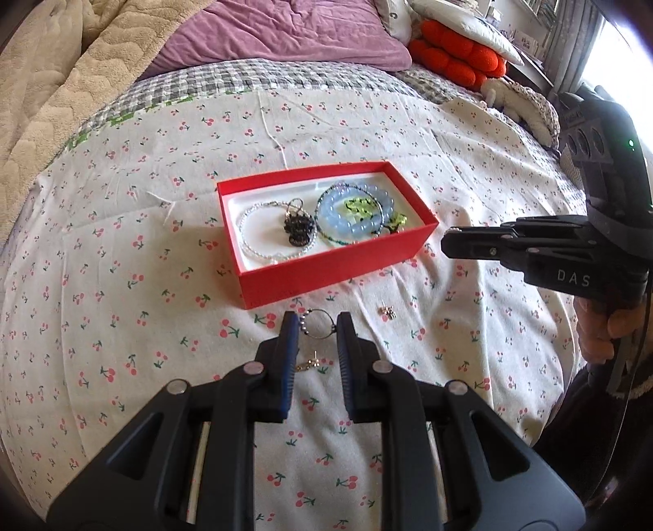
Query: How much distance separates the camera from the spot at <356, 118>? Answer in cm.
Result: It's 38.1cm away.
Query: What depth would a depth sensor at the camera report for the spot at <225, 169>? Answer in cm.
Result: Looks like 26.3cm.
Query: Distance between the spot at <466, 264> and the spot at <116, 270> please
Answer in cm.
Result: Around 36.1cm.
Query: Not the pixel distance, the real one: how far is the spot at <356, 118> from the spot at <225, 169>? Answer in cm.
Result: Looks like 25.0cm.
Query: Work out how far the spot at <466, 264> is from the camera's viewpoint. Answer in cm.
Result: 24.5cm or so.
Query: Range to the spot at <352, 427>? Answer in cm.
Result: That's 15.6cm.
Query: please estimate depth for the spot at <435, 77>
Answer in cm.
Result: Approximately 59.7cm.
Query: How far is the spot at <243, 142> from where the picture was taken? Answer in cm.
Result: Somewhere near 29.5cm.
